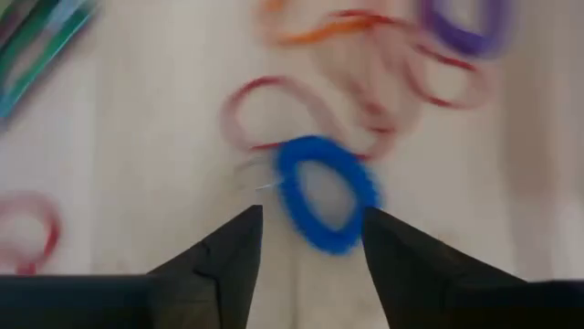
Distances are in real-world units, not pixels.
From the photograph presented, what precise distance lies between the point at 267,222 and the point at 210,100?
6.3cm

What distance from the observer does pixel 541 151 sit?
0.520ft

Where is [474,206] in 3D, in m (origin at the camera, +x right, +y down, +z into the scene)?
(0.097, 0.021, 0.153)

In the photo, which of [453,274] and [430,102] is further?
[430,102]

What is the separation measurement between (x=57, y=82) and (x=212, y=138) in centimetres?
7.2

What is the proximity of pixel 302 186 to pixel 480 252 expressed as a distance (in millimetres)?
100

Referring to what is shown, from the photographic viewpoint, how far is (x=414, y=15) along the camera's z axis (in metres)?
0.153

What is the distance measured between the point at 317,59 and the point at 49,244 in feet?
0.485

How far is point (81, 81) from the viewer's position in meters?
0.133

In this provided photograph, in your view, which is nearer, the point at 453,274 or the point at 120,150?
the point at 453,274

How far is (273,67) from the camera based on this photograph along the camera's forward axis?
143 mm

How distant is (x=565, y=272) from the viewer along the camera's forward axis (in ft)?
0.515

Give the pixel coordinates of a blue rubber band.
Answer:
(325, 191)

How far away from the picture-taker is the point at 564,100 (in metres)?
0.162

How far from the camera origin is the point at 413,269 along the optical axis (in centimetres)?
6.9

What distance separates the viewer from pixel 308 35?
14.6cm

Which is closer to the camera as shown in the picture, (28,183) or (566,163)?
(28,183)

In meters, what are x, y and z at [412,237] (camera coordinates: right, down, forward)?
(0.033, 0.019, 0.077)
